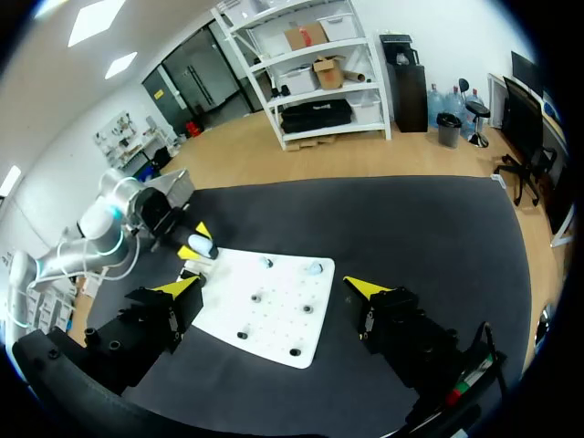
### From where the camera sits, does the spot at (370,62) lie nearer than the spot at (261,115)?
yes

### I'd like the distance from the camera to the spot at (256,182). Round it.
about 6 feet

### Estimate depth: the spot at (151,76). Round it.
about 10 feet

